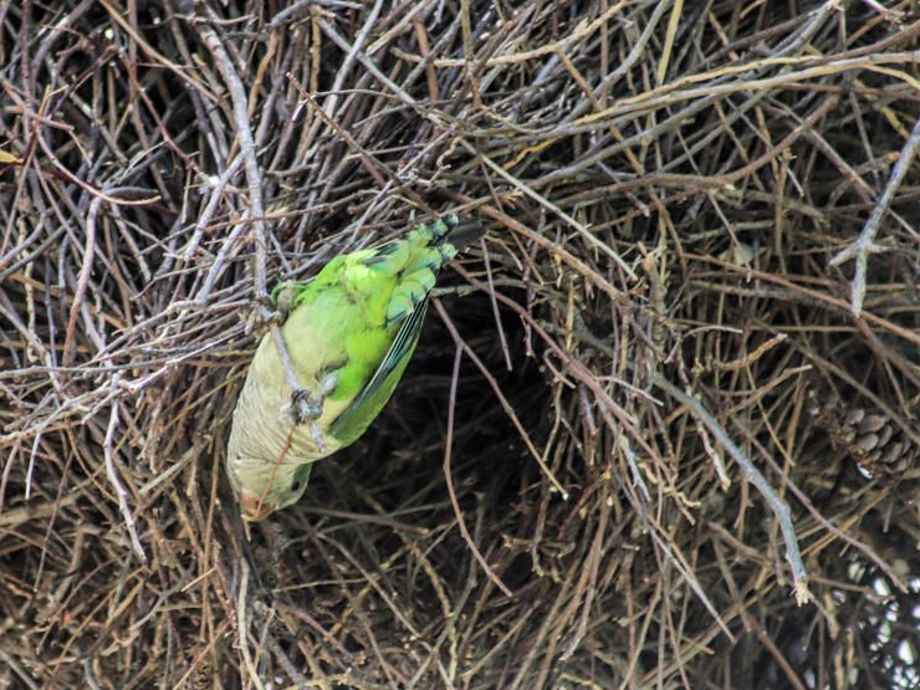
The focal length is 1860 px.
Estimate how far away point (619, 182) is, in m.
1.219
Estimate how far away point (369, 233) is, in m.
1.224
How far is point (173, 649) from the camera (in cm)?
131.6
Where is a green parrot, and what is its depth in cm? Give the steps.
Pixel: (333, 362)
Endpoints: (239, 501), (448, 215)
Apparent span = sqrt((448 - 239)^2 + (501 - 215)^2) = 354 px
Actual span ≈ 23.0 cm
Depth = focal length * actual span / apparent span = 1860 * 23.0 / 354 = 120.8 cm
